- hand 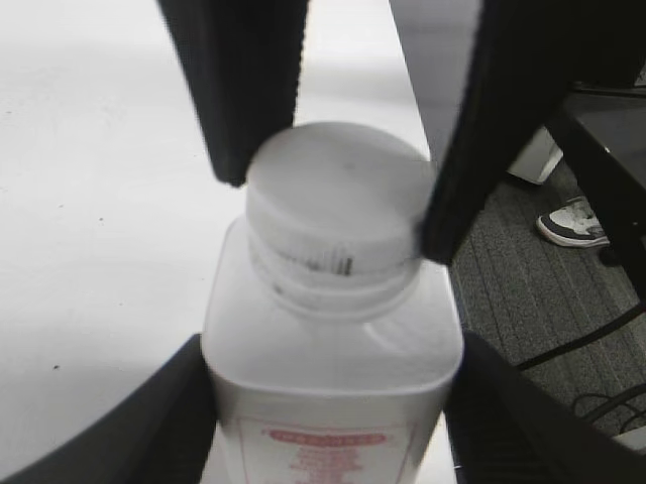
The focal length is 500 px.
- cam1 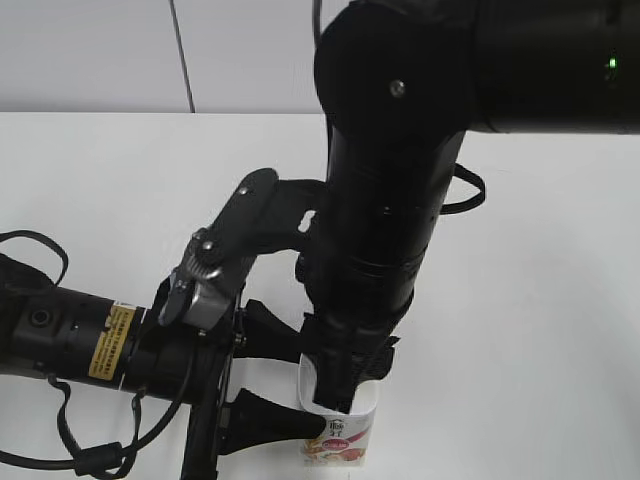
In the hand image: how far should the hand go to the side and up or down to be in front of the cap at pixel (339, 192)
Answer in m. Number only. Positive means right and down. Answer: (+0.000, -0.048)
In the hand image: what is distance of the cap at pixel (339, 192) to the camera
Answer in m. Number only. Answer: 0.095
